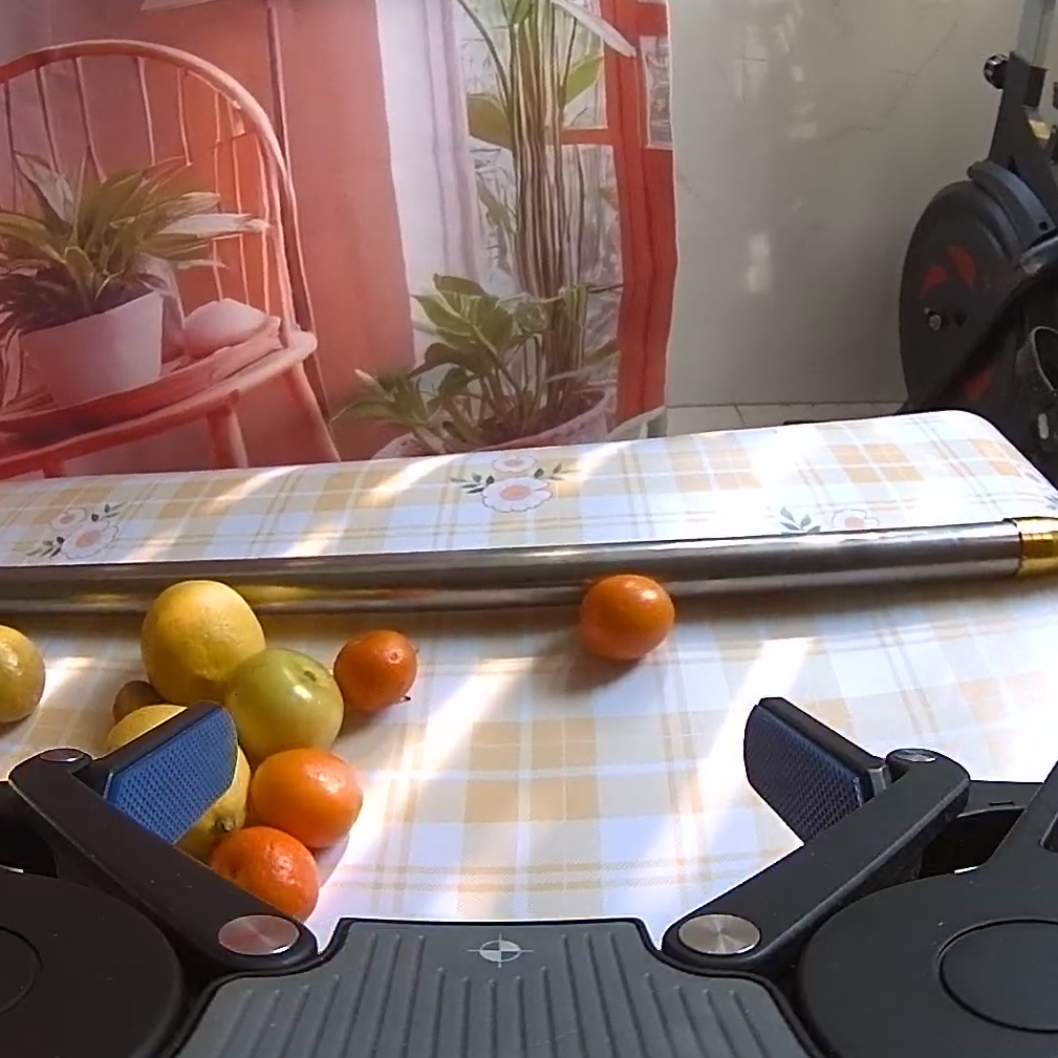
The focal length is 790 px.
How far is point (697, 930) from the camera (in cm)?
5.8
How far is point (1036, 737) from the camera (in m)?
0.260
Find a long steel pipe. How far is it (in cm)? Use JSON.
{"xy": [488, 577], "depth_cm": 35.1}
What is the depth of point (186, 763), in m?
0.109
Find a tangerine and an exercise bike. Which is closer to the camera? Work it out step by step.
Tangerine: pixel (628, 614), depth ≈ 31.7 cm
Exercise bike: pixel (1007, 307), depth ≈ 86.4 cm
Depths: 31.7 < 86.4
Answer: tangerine
